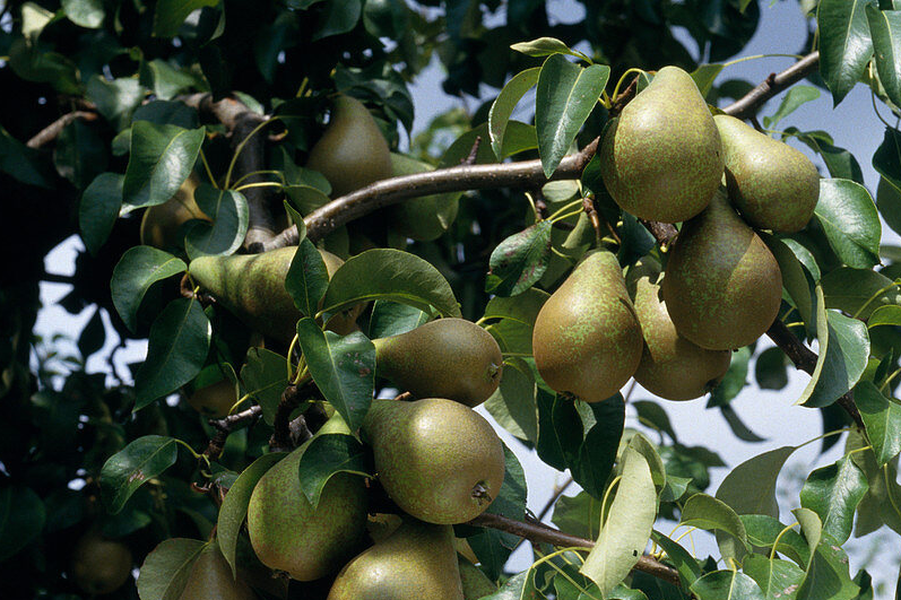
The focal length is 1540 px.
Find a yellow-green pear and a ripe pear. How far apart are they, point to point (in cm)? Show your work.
Yellow-green pear: at (720, 280), depth ≈ 82.0 cm
Ripe pear: at (263, 289), depth ≈ 95.3 cm
Offset across the image ≈ 25.9 cm
Depth offset = 95.3 − 82.0 = 13.3 cm
Total distance = √(offset across the image² + depth offset²) = √(25.9² + 13.3²) = 29.1 cm
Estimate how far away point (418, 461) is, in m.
0.76
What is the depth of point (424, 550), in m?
0.78
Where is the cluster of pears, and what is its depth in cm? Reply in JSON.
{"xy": [701, 257], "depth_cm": 82.8}
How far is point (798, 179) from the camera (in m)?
0.84
